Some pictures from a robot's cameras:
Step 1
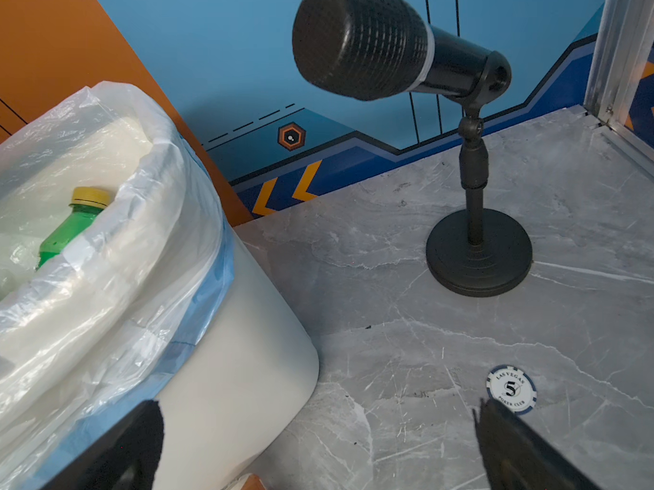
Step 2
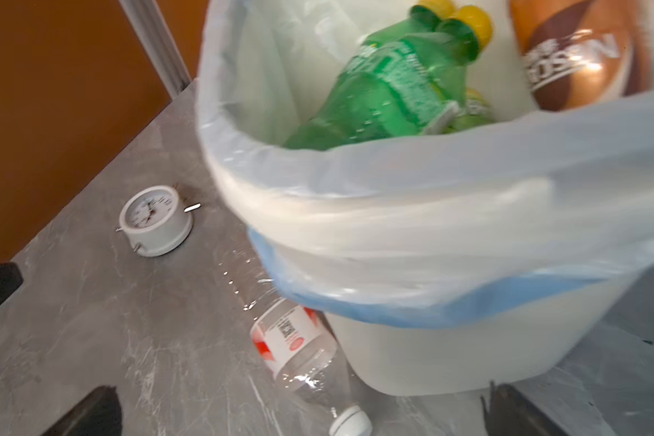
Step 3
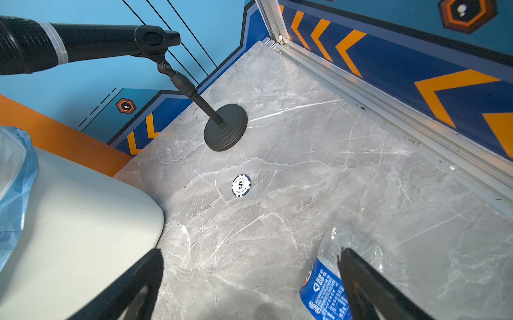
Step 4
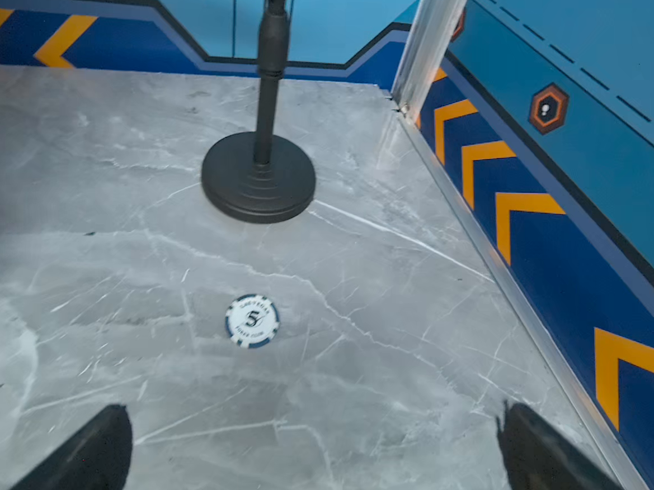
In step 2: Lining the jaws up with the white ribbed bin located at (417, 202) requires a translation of 3 centimetres right and 4 centimetres up.
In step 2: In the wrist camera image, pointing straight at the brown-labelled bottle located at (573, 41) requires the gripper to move up.
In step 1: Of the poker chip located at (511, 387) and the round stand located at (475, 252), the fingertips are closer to the poker chip.
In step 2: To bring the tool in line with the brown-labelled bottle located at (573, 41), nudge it right.
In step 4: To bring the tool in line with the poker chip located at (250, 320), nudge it left.
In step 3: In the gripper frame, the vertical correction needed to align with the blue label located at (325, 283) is 9 centimetres down.
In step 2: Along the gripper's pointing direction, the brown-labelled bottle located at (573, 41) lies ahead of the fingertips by 14 centimetres.
